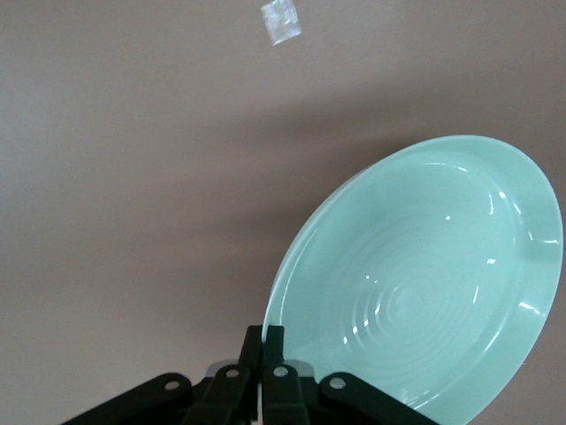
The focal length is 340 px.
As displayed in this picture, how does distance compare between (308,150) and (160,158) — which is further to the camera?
(160,158)

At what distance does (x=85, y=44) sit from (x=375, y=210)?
11.66 inches

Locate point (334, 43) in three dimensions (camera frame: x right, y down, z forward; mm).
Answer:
(39, -139, 274)

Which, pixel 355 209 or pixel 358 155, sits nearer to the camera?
pixel 355 209

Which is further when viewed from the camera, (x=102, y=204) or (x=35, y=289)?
(x=35, y=289)

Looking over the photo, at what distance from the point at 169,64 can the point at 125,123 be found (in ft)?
0.24

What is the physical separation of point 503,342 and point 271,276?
229 millimetres

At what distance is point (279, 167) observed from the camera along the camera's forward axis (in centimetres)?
32.5

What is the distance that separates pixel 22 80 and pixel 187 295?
0.887 feet

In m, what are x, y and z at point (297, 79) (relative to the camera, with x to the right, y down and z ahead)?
(0.010, -0.116, 0.289)

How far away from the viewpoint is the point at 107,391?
1.665ft

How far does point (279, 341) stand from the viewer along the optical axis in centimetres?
14.5

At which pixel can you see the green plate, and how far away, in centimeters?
(416, 283), 18.2 centimeters

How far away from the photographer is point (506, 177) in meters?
0.17

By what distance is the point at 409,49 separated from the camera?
270 millimetres

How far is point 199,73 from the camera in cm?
29.6

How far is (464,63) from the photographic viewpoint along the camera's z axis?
26.9cm

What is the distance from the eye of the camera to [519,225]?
18.5cm
